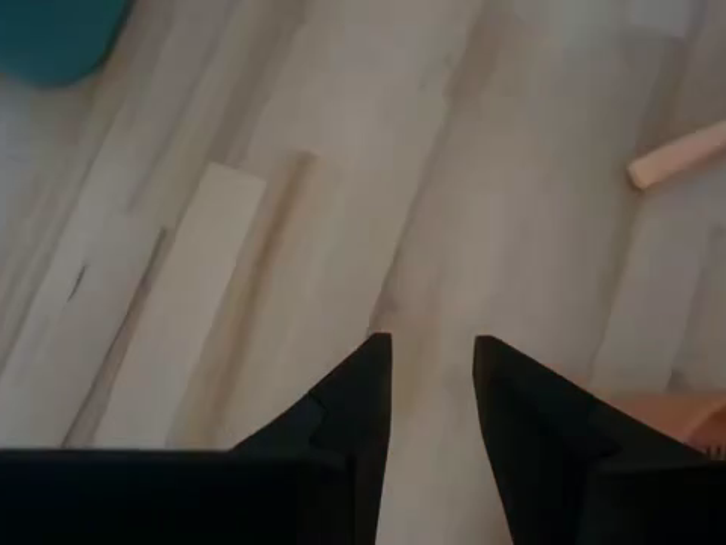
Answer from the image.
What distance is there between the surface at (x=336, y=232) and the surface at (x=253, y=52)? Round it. 14 cm or so.
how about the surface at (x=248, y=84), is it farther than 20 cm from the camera Yes.
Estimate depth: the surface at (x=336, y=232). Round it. 32 cm.
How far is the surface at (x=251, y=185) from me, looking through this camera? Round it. Roughly 32 cm.
